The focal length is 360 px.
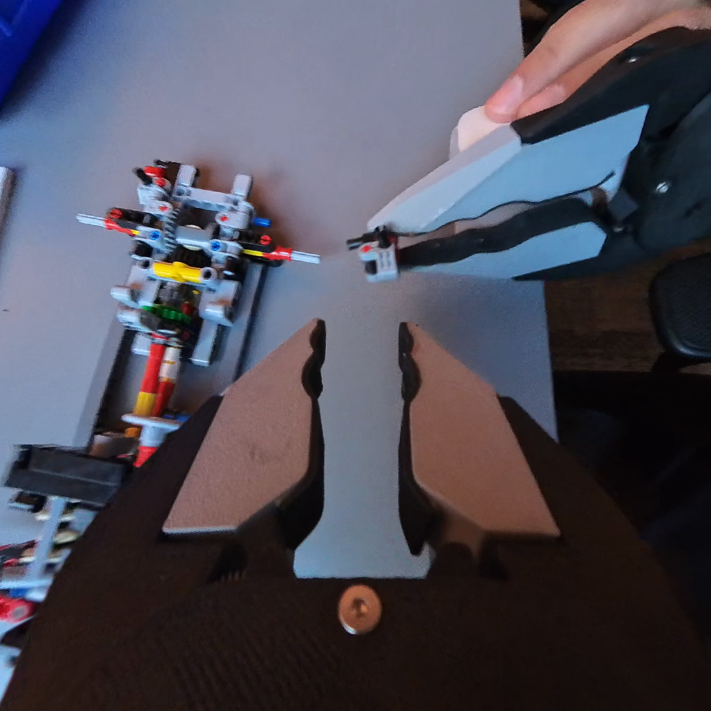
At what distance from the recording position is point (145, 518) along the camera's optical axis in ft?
0.216

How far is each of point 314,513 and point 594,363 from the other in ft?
3.290

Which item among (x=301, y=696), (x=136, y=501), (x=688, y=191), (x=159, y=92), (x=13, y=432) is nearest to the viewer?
(x=301, y=696)

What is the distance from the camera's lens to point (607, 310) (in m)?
0.906

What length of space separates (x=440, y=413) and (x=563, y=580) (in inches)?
1.60

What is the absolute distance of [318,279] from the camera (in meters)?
0.211

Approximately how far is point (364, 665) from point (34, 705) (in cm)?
4.1

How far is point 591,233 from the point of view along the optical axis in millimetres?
155

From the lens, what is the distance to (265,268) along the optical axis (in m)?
0.207

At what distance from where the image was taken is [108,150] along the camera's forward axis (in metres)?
0.232

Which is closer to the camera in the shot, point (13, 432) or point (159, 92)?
point (13, 432)

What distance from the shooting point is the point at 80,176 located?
0.228 m

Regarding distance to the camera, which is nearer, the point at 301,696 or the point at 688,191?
the point at 301,696

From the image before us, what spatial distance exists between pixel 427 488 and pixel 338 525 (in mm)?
129

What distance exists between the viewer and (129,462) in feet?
0.475

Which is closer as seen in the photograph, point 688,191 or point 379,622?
point 379,622

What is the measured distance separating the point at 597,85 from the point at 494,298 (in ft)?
0.353

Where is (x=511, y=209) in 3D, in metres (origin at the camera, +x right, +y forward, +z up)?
(0.075, 0.171, 0.070)

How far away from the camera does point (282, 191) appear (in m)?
0.224

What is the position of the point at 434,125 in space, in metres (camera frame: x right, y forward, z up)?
(0.052, 0.233, 0.148)

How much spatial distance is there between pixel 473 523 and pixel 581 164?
0.135 m

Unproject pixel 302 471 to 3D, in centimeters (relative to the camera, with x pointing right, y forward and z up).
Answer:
(-1.1, 7.4, -2.4)

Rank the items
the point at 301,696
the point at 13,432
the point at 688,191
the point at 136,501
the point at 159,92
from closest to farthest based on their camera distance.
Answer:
the point at 301,696, the point at 136,501, the point at 688,191, the point at 13,432, the point at 159,92
